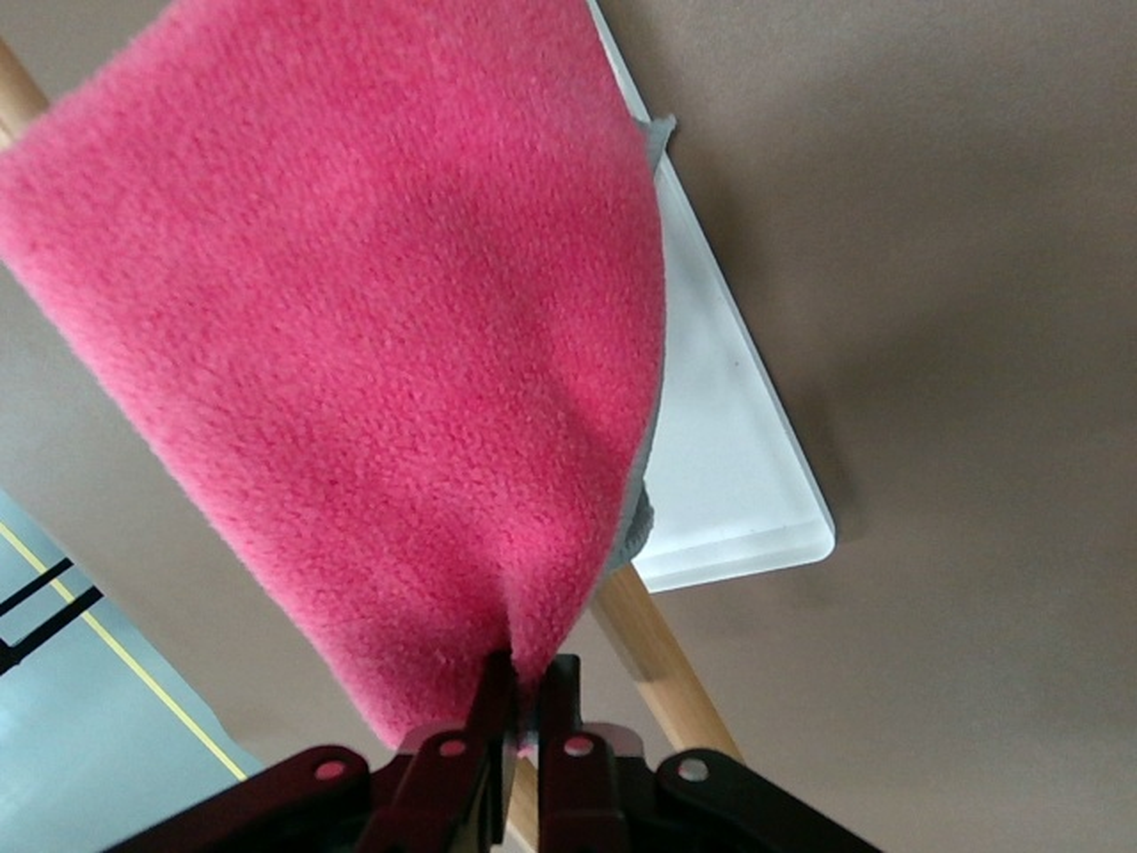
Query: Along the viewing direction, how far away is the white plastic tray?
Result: 252 mm
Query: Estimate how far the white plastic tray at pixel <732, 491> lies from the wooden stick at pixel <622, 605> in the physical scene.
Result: 105 mm
